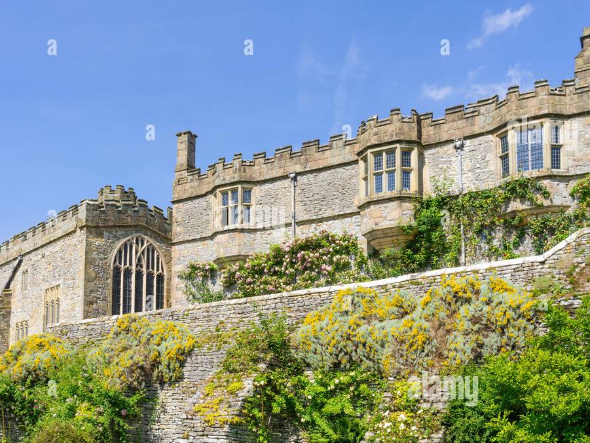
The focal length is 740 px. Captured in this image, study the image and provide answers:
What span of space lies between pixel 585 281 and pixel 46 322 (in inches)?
1022

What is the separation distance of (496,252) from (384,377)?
31.2 feet

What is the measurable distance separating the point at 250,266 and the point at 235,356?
9.72 m

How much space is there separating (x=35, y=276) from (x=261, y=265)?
1464 cm

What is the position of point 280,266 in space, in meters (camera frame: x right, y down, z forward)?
(-0.55, 1.70, 28.12)

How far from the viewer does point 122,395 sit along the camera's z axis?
63.2 feet

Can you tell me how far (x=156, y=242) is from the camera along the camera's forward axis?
34.8m

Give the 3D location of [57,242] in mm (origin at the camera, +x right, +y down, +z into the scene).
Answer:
(-11404, 984, 35104)

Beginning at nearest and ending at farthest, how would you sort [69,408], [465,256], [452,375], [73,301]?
[452,375], [69,408], [465,256], [73,301]

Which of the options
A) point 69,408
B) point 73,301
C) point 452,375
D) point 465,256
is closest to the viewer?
point 452,375

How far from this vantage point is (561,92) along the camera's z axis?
24.9 metres

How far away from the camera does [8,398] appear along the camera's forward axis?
21327 mm

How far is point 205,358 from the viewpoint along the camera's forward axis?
20.4 meters

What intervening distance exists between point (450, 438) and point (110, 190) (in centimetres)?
2372

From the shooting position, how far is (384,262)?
26.4 metres

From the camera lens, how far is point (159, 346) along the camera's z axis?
68.0 feet

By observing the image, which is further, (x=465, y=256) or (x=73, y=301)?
(x=73, y=301)

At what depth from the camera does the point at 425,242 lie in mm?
25782

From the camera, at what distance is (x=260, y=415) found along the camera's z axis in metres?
16.8

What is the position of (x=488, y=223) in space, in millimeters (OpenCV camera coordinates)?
(6389, 86, 24985)

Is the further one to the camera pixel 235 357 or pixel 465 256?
pixel 465 256

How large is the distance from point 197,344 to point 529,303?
31.0 feet

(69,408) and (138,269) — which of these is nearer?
(69,408)
